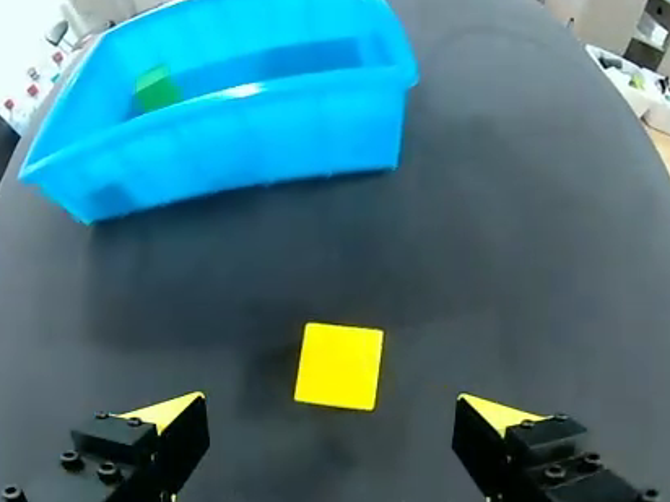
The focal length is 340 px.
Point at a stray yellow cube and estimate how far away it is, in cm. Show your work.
Position in the image: (340, 356)
Edges: (333, 407), (343, 326)
Span in the image = sqrt((343 - 333)^2 + (407 - 326)^2) = 82 px
Actual span ≈ 3.0 cm
Depth = focal length * actual span / span in the image = 340 * 3.0 / 82 = 12.4 cm
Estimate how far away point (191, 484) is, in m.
0.137
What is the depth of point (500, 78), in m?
0.218
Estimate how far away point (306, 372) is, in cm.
12.3
